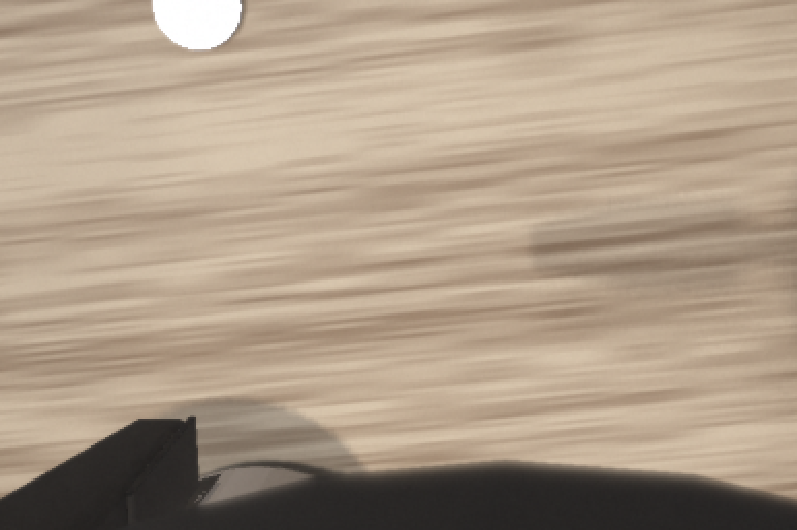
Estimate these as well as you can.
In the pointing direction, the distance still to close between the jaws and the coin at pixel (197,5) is 116 millimeters.
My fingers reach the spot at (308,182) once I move 54 millimeters left, 19 millimeters up and 117 millimeters forward.
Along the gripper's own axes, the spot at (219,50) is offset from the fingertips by 76 millimeters left, 54 millimeters up and 117 millimeters forward.
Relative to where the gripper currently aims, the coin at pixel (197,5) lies 81 millimeters left and 66 millimeters up.
